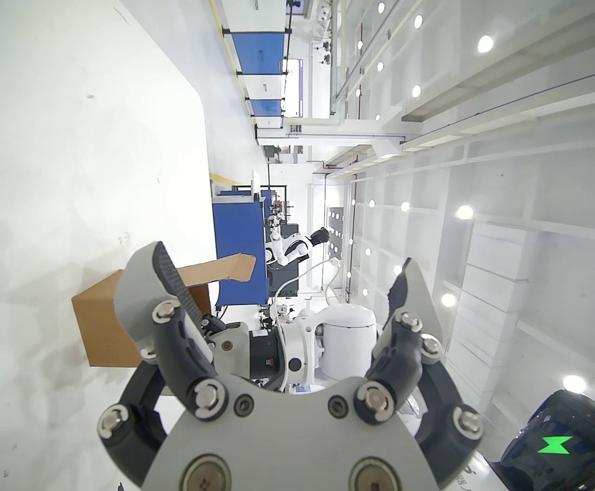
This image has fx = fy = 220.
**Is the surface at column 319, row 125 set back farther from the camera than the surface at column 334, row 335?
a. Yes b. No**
a

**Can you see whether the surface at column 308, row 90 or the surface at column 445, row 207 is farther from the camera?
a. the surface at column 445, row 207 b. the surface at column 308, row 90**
b

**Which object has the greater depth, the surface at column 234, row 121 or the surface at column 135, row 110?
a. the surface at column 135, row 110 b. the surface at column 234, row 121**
b

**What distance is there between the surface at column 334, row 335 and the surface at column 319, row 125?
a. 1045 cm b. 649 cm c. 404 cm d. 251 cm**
b

